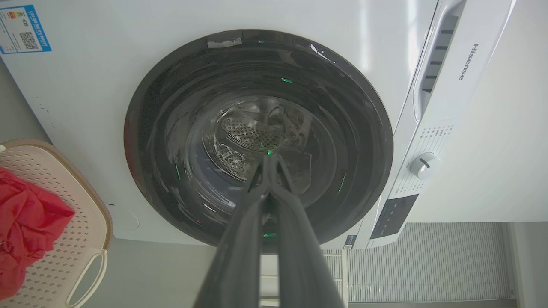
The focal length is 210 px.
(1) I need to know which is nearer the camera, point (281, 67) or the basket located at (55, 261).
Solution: Point (281, 67)
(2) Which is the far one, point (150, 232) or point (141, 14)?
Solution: Point (150, 232)
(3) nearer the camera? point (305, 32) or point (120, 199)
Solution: Point (305, 32)
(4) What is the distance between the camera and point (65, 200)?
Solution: 41.0 cm
